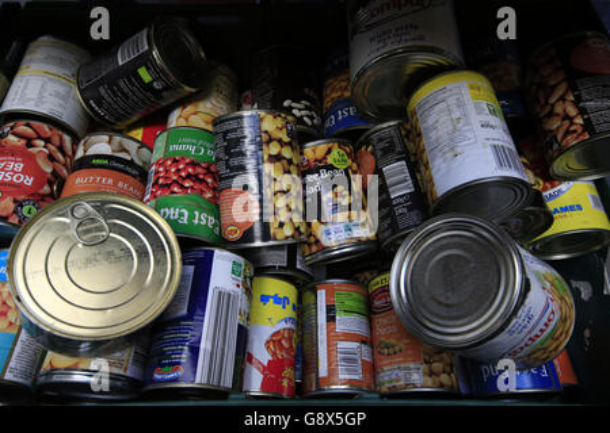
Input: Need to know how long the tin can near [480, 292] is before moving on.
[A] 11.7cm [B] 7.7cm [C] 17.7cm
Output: [A] 11.7cm
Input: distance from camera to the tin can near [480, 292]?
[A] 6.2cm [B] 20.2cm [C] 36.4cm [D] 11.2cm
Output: [C] 36.4cm
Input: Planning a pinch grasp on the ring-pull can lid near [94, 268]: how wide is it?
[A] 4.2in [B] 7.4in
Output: [A] 4.2in
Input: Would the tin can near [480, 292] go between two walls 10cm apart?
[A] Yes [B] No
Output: [A] Yes
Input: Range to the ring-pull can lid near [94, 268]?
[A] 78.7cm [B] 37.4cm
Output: [B] 37.4cm
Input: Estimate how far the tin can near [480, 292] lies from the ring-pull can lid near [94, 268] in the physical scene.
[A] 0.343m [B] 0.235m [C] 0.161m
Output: [B] 0.235m
